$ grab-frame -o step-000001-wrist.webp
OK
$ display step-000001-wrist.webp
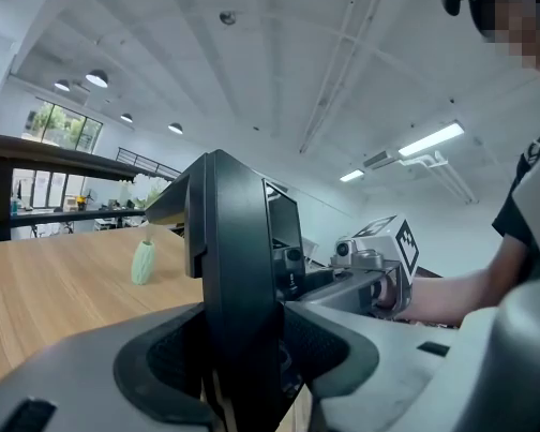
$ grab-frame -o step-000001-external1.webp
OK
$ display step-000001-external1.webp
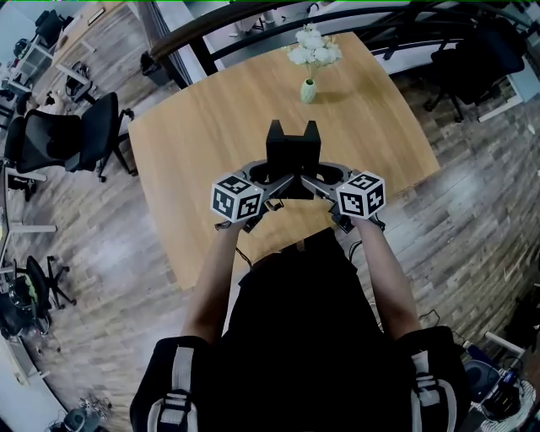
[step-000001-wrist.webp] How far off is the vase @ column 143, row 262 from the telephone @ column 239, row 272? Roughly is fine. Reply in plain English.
Straight-line distance, the telephone @ column 239, row 272 to the vase @ column 143, row 262: 399 mm.
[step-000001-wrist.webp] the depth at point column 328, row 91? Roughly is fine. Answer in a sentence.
The camera is separated from point column 328, row 91 by 2456 mm.
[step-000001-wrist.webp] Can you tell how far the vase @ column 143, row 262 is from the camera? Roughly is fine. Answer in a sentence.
The image puts the vase @ column 143, row 262 at a depth of 324 mm.
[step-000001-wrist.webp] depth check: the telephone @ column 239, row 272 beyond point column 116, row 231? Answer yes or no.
no
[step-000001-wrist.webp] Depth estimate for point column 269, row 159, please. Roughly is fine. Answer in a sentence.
From the look of it, point column 269, row 159 is 5539 mm from the camera.
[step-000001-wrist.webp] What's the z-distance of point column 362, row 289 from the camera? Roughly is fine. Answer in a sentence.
The camera depth at point column 362, row 289 is 130 mm.
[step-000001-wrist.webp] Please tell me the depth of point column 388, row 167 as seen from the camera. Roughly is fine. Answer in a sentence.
The image puts point column 388, row 167 at a depth of 3403 mm.
